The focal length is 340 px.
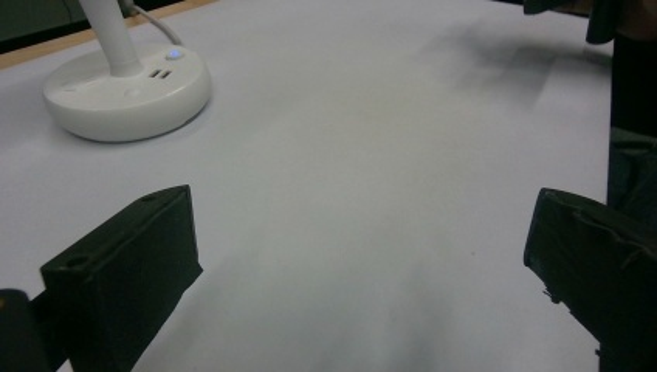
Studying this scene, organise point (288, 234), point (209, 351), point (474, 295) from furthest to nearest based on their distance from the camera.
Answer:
point (288, 234), point (474, 295), point (209, 351)

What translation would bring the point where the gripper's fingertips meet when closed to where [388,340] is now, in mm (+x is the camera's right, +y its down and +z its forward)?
(17, 61, 36)

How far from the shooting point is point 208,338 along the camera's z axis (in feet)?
0.487

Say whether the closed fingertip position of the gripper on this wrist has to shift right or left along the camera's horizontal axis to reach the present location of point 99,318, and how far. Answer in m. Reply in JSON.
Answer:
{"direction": "left", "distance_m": 0.050}

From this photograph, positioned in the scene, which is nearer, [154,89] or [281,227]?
[281,227]

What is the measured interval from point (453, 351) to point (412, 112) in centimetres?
19.4

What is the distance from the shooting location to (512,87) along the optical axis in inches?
12.64

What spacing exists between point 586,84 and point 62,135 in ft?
1.520

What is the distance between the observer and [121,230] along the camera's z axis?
0.067 metres

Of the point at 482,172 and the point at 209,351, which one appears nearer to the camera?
the point at 209,351

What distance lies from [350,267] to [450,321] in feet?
0.175

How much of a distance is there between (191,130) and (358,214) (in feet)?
0.488

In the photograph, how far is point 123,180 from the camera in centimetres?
21.7

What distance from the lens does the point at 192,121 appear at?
0.268 m

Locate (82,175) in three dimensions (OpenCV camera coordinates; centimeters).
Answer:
(-16.2, -0.7, 21.9)

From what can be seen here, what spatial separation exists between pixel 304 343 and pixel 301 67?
0.273 metres

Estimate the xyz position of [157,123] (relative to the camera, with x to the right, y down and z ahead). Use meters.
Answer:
(-0.124, -0.046, 0.242)

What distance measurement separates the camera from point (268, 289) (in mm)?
166

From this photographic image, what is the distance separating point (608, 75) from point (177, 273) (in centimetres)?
43.7

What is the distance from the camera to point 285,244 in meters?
0.186

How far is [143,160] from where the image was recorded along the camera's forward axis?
0.763ft

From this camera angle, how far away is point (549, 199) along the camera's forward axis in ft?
0.258

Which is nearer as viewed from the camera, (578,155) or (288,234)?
(288,234)

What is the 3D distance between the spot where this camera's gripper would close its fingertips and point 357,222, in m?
0.086

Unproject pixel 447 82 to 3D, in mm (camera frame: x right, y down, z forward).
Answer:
(115, -101, 326)

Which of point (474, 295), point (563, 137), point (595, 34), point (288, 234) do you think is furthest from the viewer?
point (595, 34)

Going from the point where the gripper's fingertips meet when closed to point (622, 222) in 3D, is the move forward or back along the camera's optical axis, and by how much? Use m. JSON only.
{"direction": "back", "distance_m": 0.045}
